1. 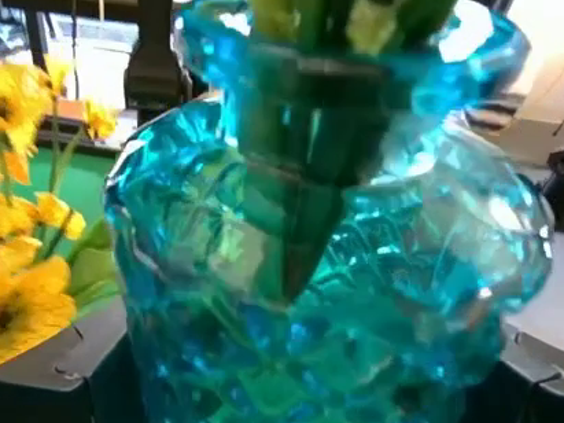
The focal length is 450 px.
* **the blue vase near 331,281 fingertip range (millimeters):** 51
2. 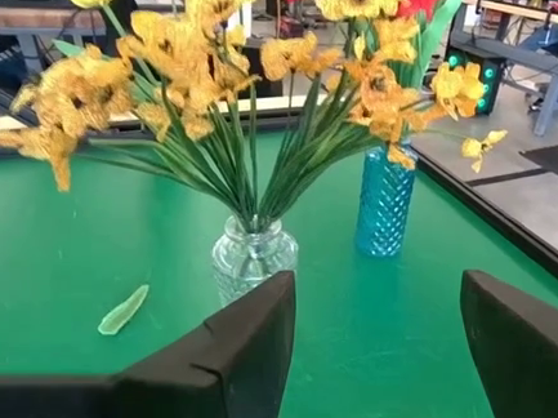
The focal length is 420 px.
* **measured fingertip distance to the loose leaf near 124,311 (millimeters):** 357
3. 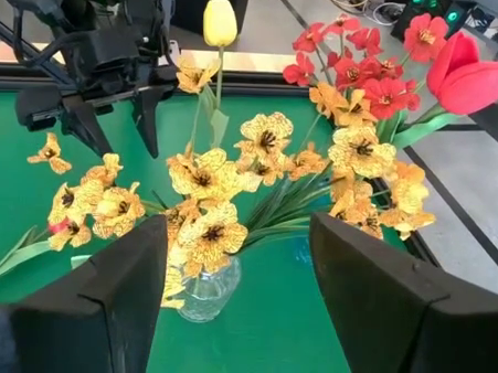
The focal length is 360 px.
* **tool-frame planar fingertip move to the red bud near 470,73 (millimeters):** right by 171 / up by 33
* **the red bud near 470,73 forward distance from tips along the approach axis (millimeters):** 151
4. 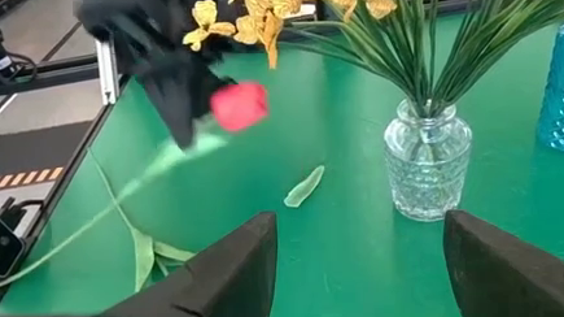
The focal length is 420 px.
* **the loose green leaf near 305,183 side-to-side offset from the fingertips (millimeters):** left by 26
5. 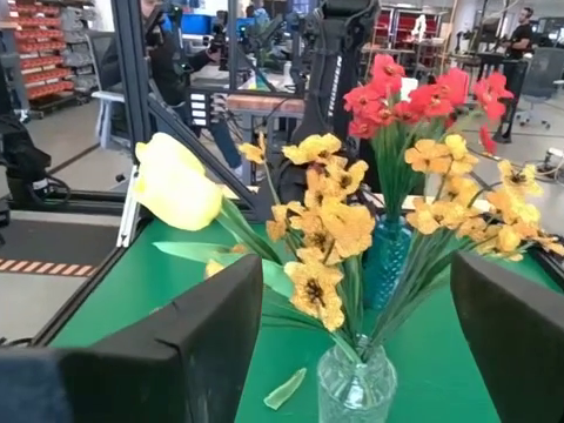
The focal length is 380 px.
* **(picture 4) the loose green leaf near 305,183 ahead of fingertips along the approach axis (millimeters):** 311
